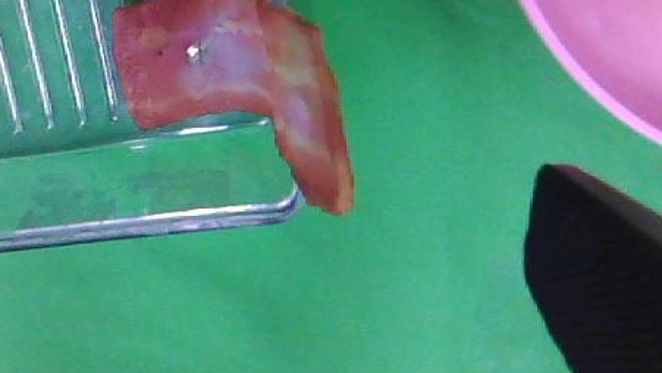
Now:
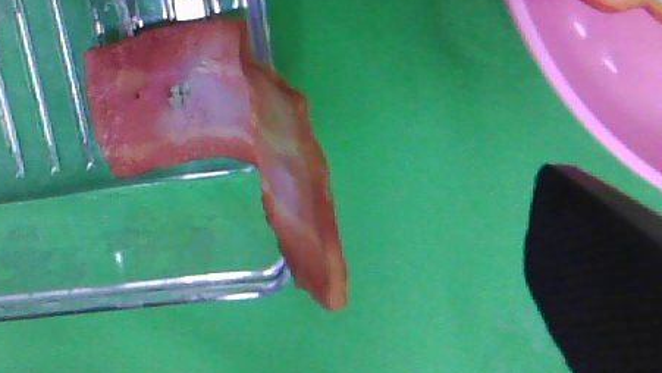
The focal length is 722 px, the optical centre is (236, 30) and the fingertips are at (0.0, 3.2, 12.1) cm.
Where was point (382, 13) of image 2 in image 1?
out of view
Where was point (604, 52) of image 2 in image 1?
[590, 11]
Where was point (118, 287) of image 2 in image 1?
[144, 218]
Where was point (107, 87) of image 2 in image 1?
[133, 44]
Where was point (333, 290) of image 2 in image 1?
[342, 194]
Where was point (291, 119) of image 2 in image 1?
[306, 49]
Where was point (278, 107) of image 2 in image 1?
[294, 42]
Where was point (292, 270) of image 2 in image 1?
[304, 191]
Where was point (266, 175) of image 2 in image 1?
[280, 112]
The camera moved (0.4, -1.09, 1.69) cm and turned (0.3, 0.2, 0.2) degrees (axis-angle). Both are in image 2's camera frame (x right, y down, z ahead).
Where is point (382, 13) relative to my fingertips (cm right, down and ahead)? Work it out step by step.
Match in image 1: out of view, so can't triangulate
Depth ~ 20.5 cm
Right of the camera = (x - centre x) * depth / focal length = (382 - 236) * 20.5 / 722 = 4.1 cm
Down from the camera = (y - centre y) * depth / focal length = (13 - 30) * 20.5 / 722 = -0.5 cm
Offset = (right, down, depth) - fingertips = (4.1, -0.5, 20.5) - (0.0, 3.2, 12.1) = (4.1, -3.7, 8.4) cm
Between the fingers? no
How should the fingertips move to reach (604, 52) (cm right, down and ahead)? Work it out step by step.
Match in image 1: (590, 11)
Lens distortion: small
Corrected for the turn = (590, 11) rotated by (-0.3, -0.2, -0.2) degrees = (587, 14)
Disparity in y = 14 - 52 = -38 px
Pixels from centre = 14 - 30 = -16 px
Depth = (focal length * move down - pixels from centre * move ahead) / disparity = (722 * (-1.09) - (-16) * 1.69) / (-38) = (-786.98 - (-27.04)) / (-38) = -759.94 / (-38) = 20.0 cm
Right of the camera = (x - centre x) * depth / focal length = (604 - 236) * 20.0 / 722 = 10.2 cm
Down from the camera = (y - centre y) * depth / focal length = (52 - 30) * 20.0 / 722 = 0.6 cm
Offset = (right, down, depth) - fingertips = (10.2, 0.6, 20.0) - (0.0, 3.2, 12.1) = (10.2, -2.6, 7.9) cm
Between the fingers? no
